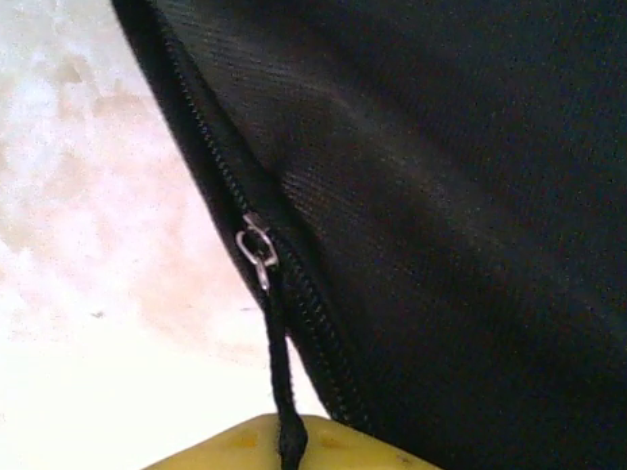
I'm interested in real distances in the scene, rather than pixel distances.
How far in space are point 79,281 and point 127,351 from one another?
0.039 m

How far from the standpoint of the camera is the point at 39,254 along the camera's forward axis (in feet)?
0.774

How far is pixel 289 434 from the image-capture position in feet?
0.264

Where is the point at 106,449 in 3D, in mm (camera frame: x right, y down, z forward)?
(-93, 96, 231)

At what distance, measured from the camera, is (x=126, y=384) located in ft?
0.758

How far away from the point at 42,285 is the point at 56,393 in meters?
0.049

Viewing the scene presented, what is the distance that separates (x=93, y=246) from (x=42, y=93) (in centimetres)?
7.5

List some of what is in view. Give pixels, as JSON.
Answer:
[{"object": "zipper slider", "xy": [254, 247]}]

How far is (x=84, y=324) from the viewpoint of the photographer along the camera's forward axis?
23.3 centimetres

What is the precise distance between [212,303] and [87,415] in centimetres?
7.8

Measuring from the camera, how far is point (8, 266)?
23.7 cm

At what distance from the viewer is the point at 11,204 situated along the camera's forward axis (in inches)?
9.36

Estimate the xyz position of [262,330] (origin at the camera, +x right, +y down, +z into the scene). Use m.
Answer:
(-0.022, 0.041, 0.227)

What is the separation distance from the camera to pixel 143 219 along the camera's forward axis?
0.233 meters

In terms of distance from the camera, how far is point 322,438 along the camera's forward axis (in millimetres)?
82
